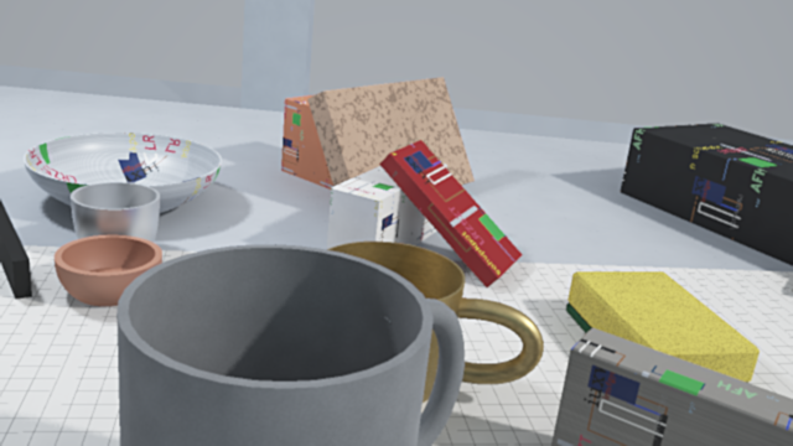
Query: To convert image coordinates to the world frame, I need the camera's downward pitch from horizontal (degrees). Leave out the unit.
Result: 20
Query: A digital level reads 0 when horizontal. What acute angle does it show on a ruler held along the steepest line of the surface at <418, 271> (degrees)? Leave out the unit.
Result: 88
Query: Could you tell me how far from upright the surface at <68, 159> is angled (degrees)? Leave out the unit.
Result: 41
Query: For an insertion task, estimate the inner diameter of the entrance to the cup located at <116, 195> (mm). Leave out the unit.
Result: 48
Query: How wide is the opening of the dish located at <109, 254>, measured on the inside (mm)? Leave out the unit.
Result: 49
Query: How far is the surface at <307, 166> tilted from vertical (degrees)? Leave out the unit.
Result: 0
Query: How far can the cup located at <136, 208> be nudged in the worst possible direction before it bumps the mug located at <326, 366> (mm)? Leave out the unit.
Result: 208
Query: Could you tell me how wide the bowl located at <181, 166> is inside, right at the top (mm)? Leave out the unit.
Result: 132
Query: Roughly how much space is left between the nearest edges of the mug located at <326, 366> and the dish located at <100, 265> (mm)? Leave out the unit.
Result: 153
